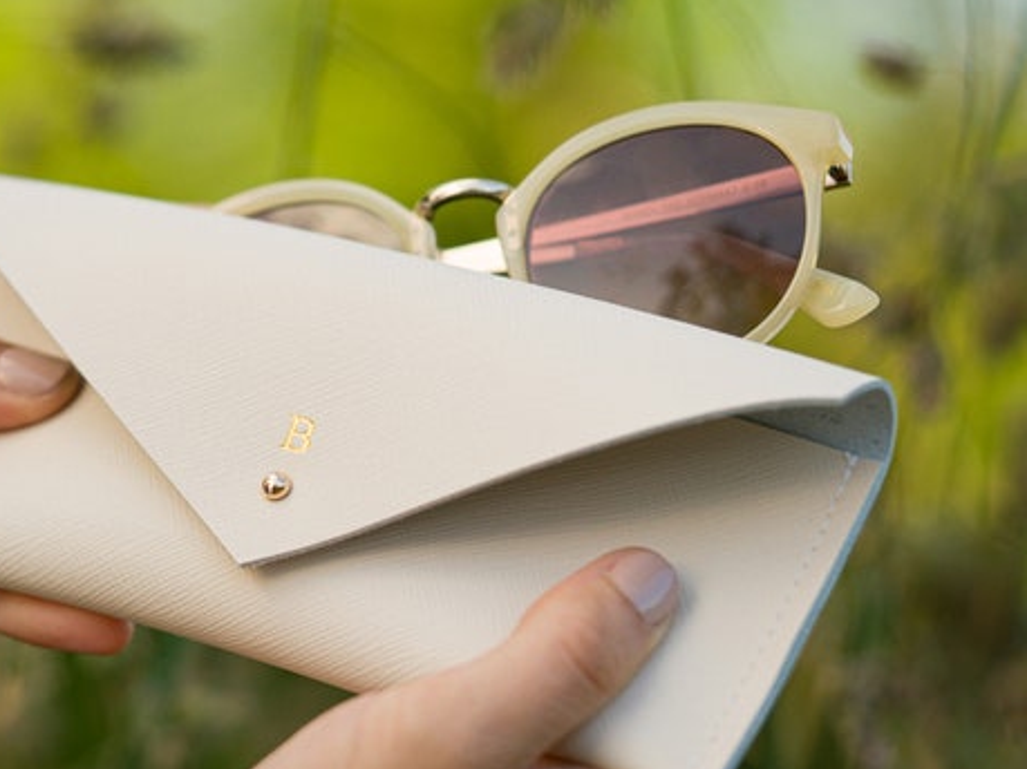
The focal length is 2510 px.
The estimated depth of the cream sunglasses frame from the camera is 47 cm.
The segment joining the cream sunglasses frame at 524,197 and the envelope flap at 352,361 has a length of 6 cm.
In this image, the depth of the sunglasses is roughly 47 cm.
As the crow flies, the sunglasses nose bridge at 462,193 to the tinted sunglass lens at 674,226 is 4 cm.
The depth of the tinted sunglass lens at 674,226 is 47 cm.
The vector from the surface at 551,412 to the sunglasses at 636,215 has a length of 7 cm.
